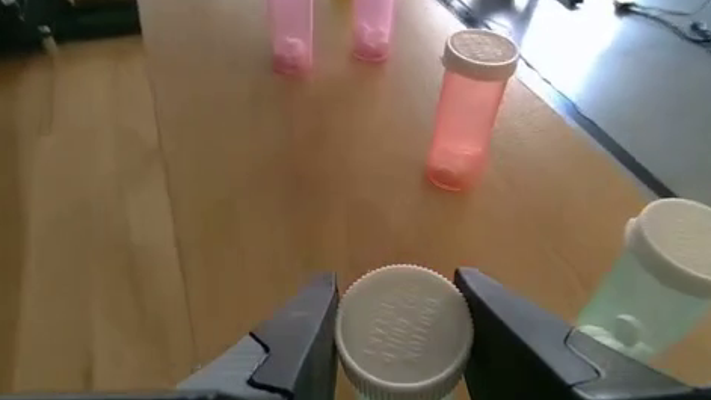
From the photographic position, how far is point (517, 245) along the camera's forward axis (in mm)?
192

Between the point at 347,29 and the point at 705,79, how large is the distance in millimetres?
2525

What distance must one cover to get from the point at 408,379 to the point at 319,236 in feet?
0.363

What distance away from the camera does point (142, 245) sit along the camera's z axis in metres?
0.362

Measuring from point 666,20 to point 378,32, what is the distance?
2.994 m

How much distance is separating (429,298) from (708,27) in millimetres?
3210

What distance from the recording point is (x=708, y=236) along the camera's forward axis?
11.5 cm

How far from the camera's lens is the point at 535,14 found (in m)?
2.583

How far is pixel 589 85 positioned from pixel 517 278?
2229 mm

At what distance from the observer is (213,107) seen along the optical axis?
0.241 m

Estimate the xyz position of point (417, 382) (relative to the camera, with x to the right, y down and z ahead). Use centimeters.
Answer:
(1.0, 3.1, 8.2)

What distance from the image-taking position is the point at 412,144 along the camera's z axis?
231 mm

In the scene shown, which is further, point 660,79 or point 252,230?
point 660,79

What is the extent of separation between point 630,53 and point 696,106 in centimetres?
43.3

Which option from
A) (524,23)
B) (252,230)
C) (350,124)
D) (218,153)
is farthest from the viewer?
(524,23)

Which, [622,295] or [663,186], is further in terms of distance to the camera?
[663,186]

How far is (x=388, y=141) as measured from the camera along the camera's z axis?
232 millimetres

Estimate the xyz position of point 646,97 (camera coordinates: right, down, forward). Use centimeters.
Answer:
(124.5, -43.8, 208.1)

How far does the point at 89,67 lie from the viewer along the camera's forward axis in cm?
52.4

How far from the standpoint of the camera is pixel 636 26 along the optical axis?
8.357ft

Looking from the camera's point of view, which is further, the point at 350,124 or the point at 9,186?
the point at 9,186

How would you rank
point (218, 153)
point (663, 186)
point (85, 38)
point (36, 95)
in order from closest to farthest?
point (218, 153)
point (36, 95)
point (85, 38)
point (663, 186)

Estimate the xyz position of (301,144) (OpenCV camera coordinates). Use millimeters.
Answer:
(-25, -26, 226)
